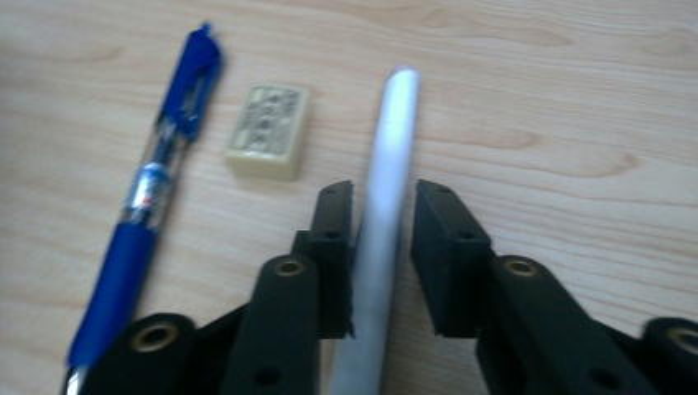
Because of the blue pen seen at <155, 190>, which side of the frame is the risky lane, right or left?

left

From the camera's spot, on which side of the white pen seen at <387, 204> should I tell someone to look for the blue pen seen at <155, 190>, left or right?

left

